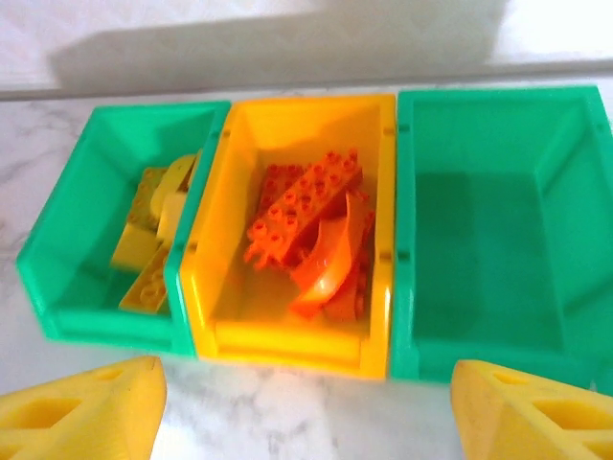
Along the camera's viewing axis, the orange lego seen at (316, 196) is 273 mm out.
The yellow-orange bin seen at (316, 124) measures 121 mm across.
In real life, the yellow-orange bin seen at (316, 124) is about 181 mm long.
